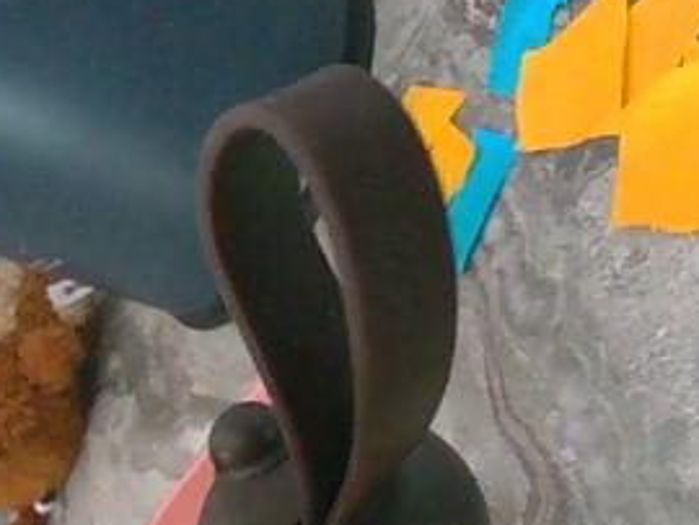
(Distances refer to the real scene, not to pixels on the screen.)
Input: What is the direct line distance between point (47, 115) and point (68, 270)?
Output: Approx. 4.1 inches
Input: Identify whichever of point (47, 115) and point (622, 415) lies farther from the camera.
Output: Point (47, 115)
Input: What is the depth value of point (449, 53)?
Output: Approx. 18.0 inches
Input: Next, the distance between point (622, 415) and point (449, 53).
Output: Approx. 8.4 inches
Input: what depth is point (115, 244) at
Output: Approx. 19.8 inches
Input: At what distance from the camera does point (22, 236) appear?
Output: Approx. 19.7 inches
